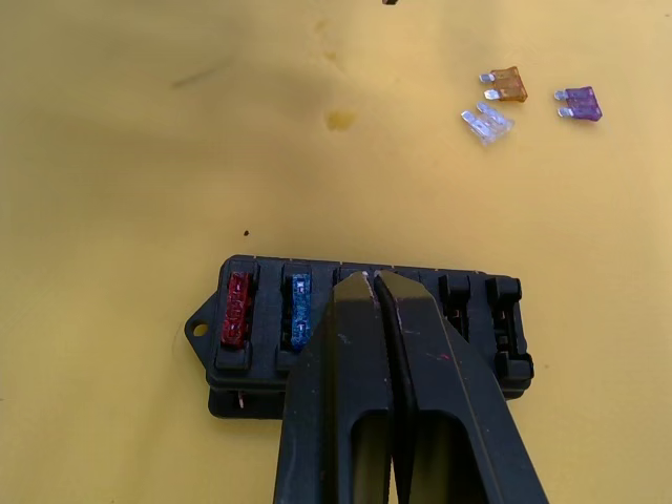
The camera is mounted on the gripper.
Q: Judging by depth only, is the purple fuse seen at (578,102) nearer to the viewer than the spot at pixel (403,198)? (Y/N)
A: N
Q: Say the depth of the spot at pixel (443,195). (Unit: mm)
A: 166 millimetres
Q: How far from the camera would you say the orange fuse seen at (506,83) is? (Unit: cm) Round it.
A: 19 centimetres
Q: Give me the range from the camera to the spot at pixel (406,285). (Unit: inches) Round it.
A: 3 inches
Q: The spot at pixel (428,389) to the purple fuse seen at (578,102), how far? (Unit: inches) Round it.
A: 8 inches
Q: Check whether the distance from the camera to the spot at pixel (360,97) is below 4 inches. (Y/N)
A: N
